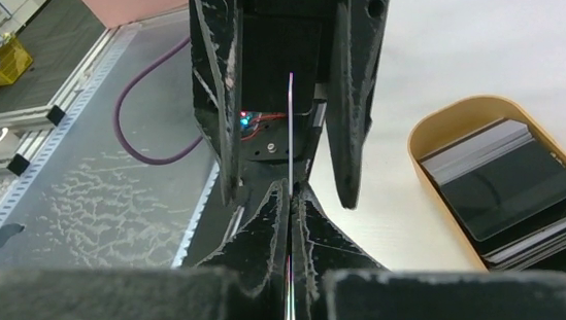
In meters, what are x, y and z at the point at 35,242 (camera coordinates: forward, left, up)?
(0.597, 0.324, -0.108)

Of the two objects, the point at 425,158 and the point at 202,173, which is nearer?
the point at 425,158

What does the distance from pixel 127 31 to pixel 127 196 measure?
48.5 cm

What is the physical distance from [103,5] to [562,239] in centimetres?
92.7

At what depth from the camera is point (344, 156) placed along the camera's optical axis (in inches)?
6.46

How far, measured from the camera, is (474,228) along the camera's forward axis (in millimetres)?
324

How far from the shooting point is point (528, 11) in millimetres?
490

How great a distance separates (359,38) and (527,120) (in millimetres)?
253

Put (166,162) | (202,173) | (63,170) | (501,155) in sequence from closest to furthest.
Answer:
(501,155)
(202,173)
(166,162)
(63,170)

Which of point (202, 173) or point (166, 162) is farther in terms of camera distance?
point (166, 162)

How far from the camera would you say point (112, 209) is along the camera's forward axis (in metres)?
0.574

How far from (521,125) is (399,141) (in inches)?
4.91

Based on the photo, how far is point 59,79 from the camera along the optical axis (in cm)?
303.6

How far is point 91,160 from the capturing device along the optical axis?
0.668 metres

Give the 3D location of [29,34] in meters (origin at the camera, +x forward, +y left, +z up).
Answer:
(3.953, 2.253, 1.120)

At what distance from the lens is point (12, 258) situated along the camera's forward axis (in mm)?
596

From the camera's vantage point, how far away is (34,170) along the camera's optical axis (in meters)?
0.718

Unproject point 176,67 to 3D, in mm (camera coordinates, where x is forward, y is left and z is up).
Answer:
(744, 177, 156)

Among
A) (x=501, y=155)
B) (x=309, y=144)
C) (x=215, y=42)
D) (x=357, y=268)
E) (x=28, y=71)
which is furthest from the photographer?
(x=28, y=71)

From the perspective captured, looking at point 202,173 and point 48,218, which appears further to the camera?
point 48,218

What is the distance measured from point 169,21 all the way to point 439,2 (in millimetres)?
530

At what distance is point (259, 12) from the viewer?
20.0 centimetres

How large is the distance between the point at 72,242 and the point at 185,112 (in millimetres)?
225
